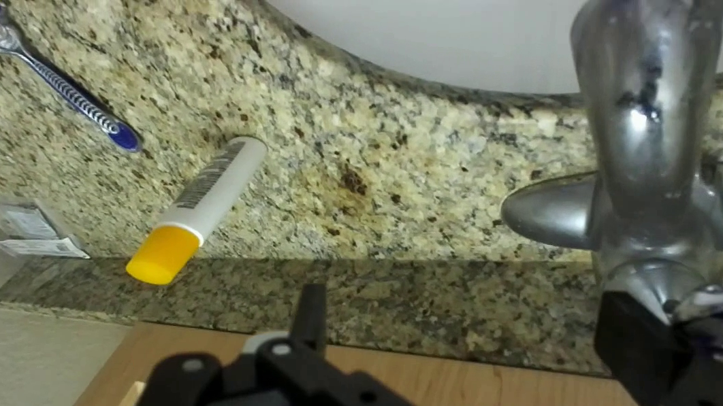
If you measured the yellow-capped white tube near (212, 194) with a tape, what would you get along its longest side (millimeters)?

117 millimetres, roughly.

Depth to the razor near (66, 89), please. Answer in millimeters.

Somewhere near 359 millimetres.

